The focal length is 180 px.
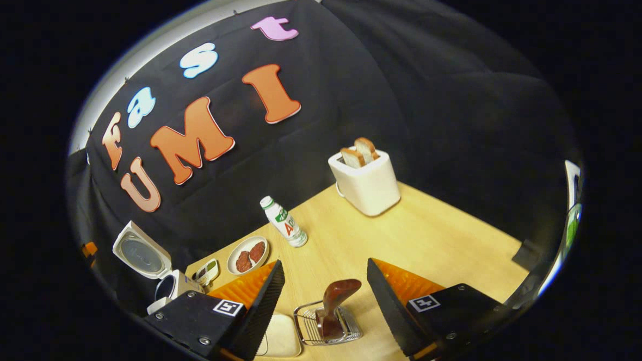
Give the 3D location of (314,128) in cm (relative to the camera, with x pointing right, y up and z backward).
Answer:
(-2.9, 25.1, -70.9)

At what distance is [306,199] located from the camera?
0.806 m

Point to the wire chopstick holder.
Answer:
[308,333]

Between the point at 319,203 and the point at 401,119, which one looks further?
the point at 401,119

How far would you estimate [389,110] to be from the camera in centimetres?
73.7

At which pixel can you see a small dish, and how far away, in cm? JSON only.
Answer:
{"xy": [207, 269], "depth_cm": 54.1}

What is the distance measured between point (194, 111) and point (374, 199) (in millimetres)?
772

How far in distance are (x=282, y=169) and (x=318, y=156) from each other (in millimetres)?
168

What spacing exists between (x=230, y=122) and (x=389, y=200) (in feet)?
2.165

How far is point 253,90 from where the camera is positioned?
0.584 m

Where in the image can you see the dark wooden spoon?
(335, 298)

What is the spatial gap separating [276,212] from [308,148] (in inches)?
15.19

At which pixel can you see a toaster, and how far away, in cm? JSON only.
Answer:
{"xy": [364, 182], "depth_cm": 39.8}

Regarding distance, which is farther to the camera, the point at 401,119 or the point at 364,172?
the point at 401,119

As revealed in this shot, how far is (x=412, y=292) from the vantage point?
7.3cm

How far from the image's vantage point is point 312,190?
80.1cm

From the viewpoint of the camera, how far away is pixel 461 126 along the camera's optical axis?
0.485 meters

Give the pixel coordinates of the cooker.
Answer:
(176, 286)

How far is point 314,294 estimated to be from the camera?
1.012 ft

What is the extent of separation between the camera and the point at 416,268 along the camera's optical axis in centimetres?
25.6

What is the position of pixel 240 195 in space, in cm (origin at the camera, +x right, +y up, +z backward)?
(-35.8, -7.6, -71.5)

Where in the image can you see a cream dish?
[280, 335]

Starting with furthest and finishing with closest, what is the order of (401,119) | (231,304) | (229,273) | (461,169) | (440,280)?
(401,119) > (461,169) > (229,273) > (440,280) > (231,304)
